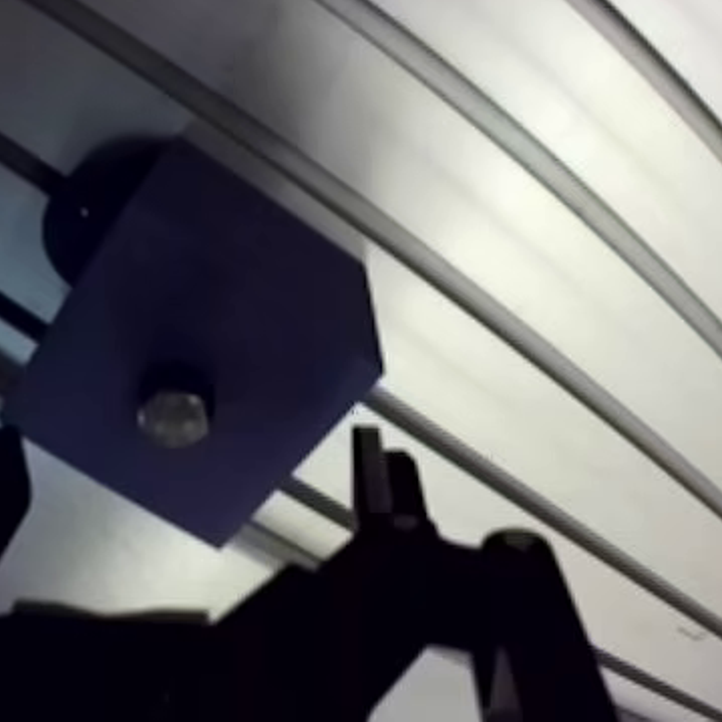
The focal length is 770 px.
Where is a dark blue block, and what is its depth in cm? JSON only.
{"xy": [220, 292], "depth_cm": 18.0}
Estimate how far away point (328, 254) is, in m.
0.234
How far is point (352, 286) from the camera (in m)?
0.225
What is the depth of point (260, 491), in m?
0.207
